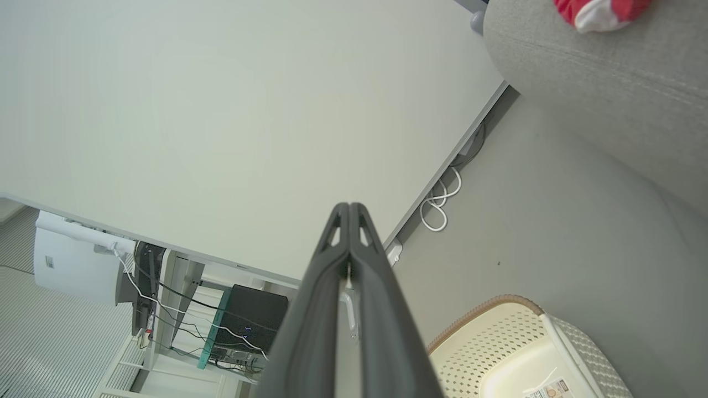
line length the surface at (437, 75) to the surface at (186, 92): 59.0 centimeters.
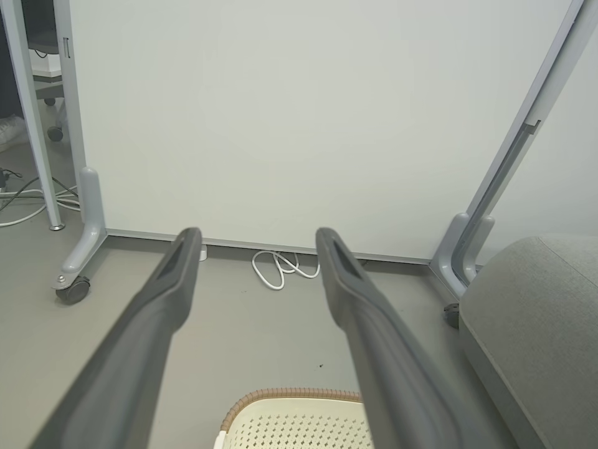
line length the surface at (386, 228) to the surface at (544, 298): 37.8 centimeters.
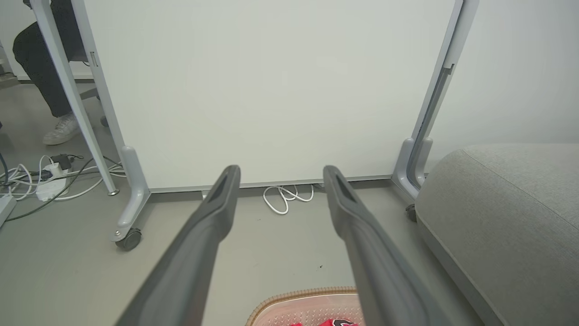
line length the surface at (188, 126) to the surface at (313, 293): 54.6 centimeters.
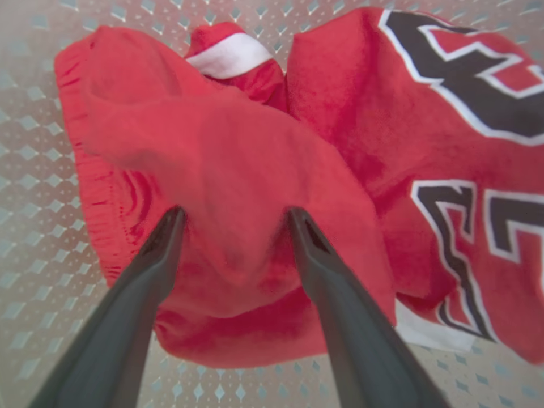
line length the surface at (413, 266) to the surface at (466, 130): 6.2 centimeters.
